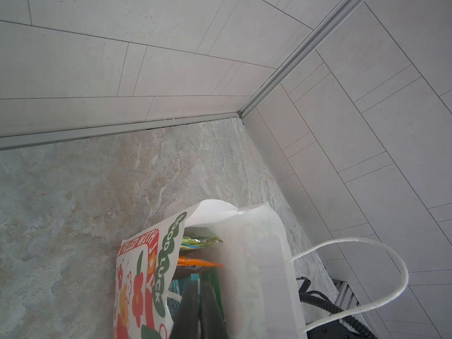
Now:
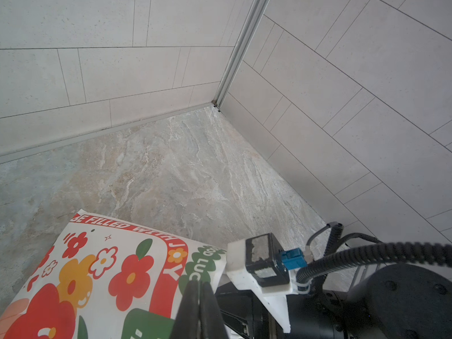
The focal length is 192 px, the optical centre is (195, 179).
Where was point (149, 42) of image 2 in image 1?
[211, 52]
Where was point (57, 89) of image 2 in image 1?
[112, 80]
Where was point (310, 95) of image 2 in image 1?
[336, 140]
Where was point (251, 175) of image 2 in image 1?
[265, 199]
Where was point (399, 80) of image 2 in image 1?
[419, 156]
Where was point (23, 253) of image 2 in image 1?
[60, 253]
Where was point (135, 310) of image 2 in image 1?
out of view
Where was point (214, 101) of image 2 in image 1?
[239, 112]
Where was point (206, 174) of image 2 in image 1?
[228, 192]
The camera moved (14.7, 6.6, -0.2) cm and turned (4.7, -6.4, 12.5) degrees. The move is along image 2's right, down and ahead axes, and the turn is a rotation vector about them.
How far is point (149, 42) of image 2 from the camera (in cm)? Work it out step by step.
In image 1: (211, 52)
Lens distortion: small, but non-square pixels can throw off triangulation
Estimated depth ≈ 47.5 cm
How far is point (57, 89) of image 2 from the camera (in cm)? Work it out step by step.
In image 1: (112, 80)
Lens distortion: small, but non-square pixels can throw off triangulation
Estimated depth ≈ 42.2 cm
